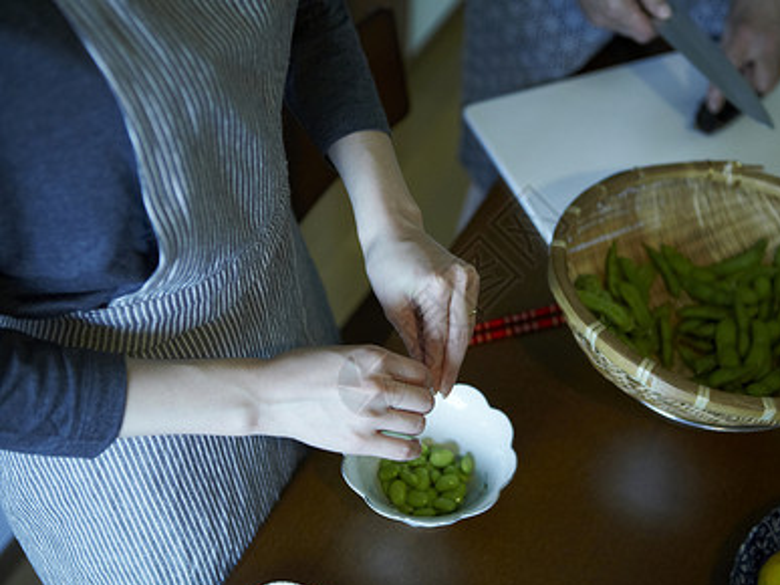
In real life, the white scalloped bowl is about 11.5 cm long.
